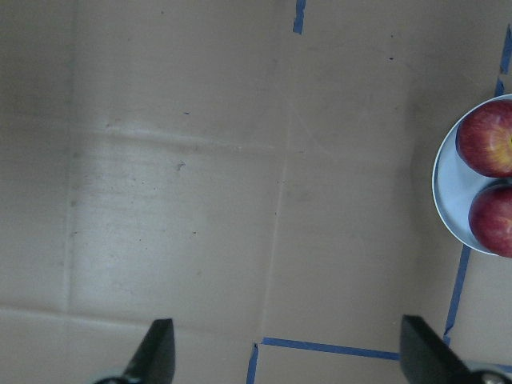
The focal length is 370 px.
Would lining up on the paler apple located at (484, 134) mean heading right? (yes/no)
Yes.
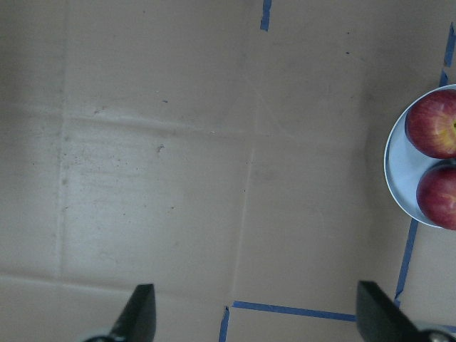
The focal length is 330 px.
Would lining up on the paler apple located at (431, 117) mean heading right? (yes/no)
Yes.
